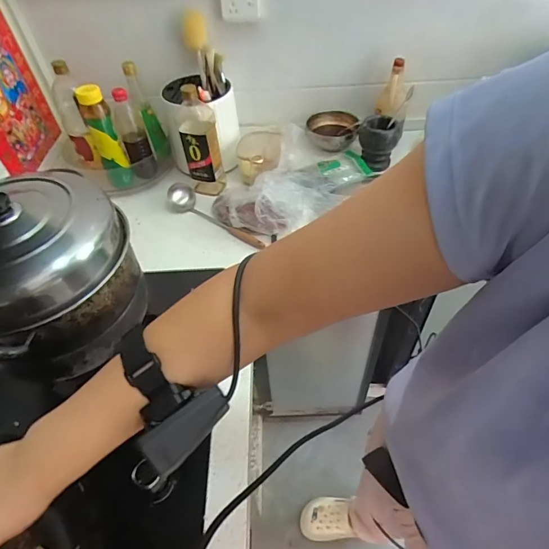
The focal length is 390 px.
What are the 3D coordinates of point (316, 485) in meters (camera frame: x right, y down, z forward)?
(0.140, 0.696, 1.305)

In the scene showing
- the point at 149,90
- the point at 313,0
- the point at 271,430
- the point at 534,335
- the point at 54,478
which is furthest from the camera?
the point at 271,430

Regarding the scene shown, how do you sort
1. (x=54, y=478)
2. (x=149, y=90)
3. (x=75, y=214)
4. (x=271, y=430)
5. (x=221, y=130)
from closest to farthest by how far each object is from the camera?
(x=54, y=478), (x=75, y=214), (x=221, y=130), (x=149, y=90), (x=271, y=430)

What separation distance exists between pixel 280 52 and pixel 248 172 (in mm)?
303

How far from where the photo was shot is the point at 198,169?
38.70 inches

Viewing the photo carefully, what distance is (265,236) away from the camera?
0.928 meters

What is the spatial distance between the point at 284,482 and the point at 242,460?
0.786 metres

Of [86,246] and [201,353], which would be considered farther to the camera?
[86,246]

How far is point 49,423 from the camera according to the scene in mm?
309

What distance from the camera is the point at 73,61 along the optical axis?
1.071 metres

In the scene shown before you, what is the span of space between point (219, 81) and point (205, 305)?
882 millimetres

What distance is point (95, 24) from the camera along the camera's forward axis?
0.957 m

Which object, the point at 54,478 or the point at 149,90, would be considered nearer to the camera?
the point at 54,478

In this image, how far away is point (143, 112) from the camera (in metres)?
0.959

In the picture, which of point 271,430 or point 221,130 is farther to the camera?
point 271,430

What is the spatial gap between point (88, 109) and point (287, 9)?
1.643ft

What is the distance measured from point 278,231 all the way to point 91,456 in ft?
2.224

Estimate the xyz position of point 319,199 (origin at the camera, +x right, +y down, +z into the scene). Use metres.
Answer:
(0.098, -0.165, 0.866)

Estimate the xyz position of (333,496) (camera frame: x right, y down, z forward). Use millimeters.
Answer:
(192, 720, 1278)

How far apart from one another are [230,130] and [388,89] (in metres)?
0.435

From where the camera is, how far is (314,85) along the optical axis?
1042 millimetres

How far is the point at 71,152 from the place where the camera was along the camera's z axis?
1.039 metres

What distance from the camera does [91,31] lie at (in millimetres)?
978
